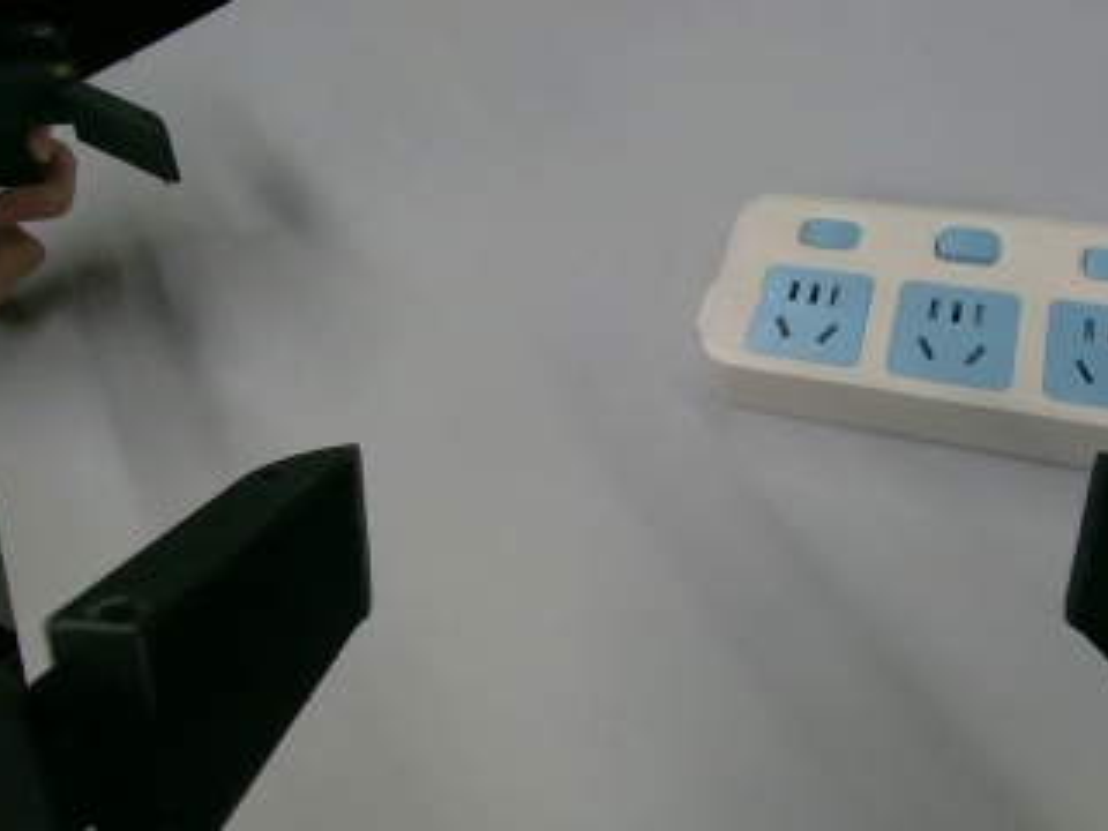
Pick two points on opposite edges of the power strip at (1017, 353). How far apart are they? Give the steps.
Real span ≈ 7.4 cm
Edges: (1007, 453), (1031, 219)
Span in pixels = √((1031 - 1007)² + (453 - 219)²) = 235 px
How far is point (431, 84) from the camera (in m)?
0.372
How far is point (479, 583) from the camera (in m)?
0.245
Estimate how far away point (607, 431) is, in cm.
26.1
